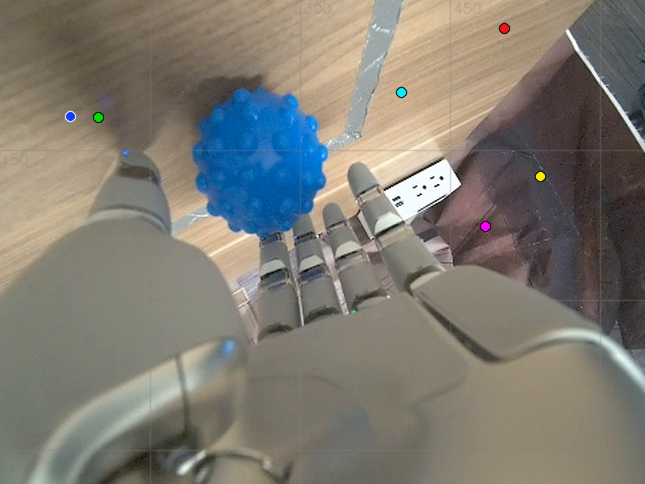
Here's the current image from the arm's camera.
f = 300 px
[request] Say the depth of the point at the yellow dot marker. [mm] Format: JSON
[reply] {"result_mm": 546}
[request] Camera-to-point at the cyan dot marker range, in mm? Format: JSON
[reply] {"result_mm": 223}
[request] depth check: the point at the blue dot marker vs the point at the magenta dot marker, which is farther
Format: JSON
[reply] {"result": "point at the magenta dot marker"}
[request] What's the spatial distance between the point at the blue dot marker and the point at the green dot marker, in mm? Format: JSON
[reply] {"result_mm": 9}
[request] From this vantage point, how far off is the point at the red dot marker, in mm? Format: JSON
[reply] {"result_mm": 223}
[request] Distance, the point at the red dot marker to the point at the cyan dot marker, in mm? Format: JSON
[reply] {"result_mm": 80}
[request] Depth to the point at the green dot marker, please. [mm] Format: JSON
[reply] {"result_mm": 111}
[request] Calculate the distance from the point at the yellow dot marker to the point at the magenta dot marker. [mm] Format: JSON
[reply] {"result_mm": 118}
